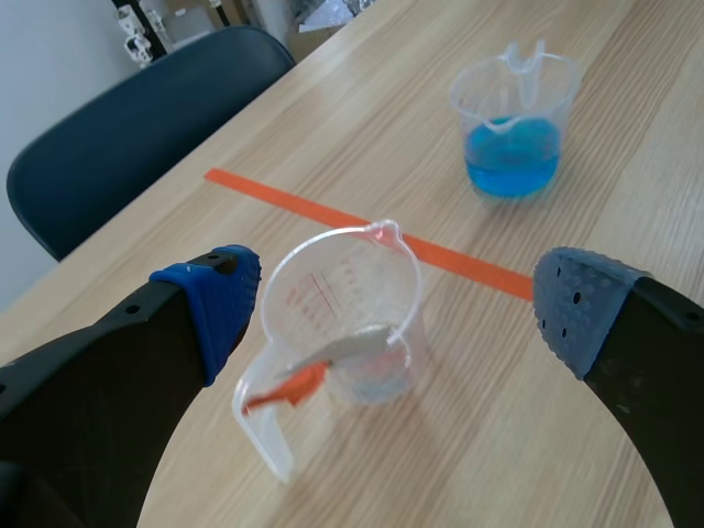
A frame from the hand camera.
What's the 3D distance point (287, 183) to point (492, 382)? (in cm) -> 29.9 cm
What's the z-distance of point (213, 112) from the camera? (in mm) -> 625 mm
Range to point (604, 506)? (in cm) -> 21.9 cm
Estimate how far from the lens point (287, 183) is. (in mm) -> 465 mm
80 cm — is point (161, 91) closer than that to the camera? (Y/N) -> Y
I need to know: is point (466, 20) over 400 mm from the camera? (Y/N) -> Y
